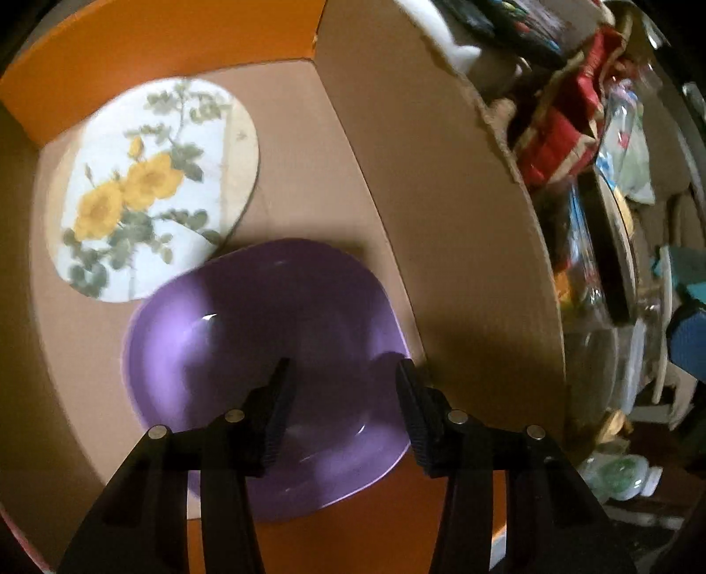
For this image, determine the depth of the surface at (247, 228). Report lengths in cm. 14.3
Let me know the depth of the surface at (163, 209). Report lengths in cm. 12.3
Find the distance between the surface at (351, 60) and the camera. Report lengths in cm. 11.8
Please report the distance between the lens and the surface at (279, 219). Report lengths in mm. 149
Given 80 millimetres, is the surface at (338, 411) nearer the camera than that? no
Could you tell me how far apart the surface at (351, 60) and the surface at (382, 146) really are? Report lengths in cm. 6.2
